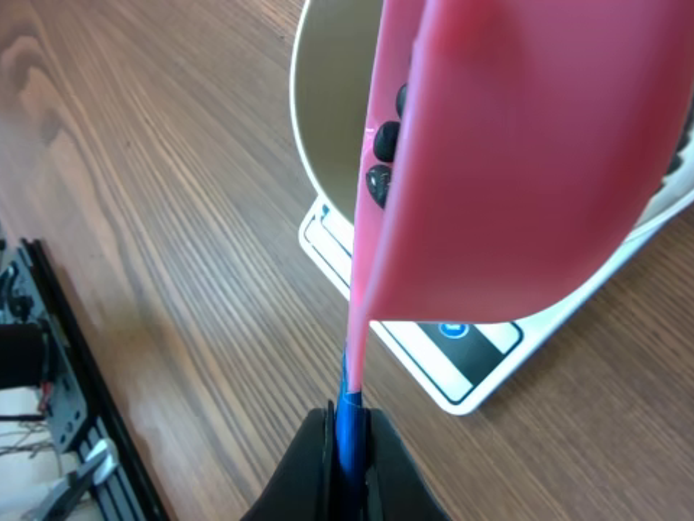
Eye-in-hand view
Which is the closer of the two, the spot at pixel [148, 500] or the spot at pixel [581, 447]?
the spot at pixel [581, 447]
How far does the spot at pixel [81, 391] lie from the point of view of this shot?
16.8 inches
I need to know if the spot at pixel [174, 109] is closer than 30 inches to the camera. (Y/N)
Y
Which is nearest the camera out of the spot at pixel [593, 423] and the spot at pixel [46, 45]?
the spot at pixel [593, 423]
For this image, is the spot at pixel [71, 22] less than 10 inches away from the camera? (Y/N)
N
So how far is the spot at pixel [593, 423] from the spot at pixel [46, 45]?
27.0 inches
